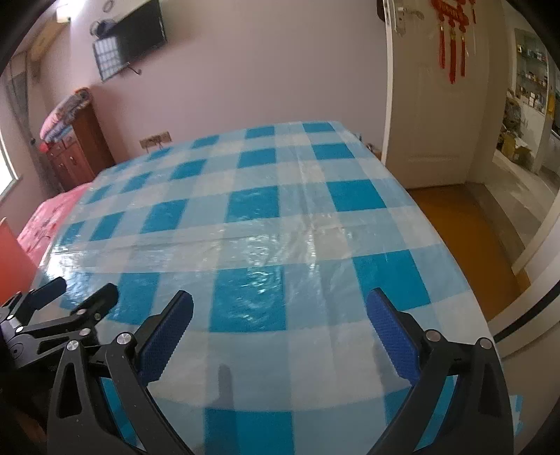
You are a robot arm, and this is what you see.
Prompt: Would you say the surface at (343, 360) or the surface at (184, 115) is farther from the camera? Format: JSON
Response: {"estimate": "surface at (184, 115)"}

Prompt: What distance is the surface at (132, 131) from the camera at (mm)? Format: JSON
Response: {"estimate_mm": 1374}

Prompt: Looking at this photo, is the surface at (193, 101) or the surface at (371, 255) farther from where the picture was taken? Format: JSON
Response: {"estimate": "surface at (193, 101)"}

